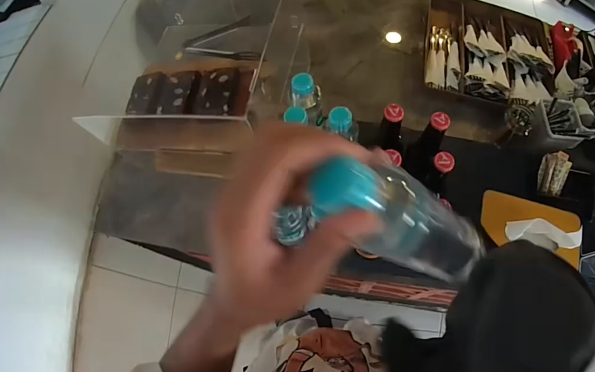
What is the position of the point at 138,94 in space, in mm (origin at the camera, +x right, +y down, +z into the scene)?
(-290, -168, 588)

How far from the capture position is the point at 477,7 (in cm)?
80.6

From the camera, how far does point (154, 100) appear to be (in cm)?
57.3

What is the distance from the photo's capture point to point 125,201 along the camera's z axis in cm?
68.8

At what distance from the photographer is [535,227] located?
0.47 m

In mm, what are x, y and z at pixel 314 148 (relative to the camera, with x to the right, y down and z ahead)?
(8, -19, 178)

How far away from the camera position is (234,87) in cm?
56.7

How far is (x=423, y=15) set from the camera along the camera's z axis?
81.5cm

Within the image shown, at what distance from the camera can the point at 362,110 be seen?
0.71 meters

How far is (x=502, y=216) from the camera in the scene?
1.703 ft

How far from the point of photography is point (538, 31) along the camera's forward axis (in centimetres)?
73.9

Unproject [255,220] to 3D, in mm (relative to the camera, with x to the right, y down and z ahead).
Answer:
(-21, 17, 180)
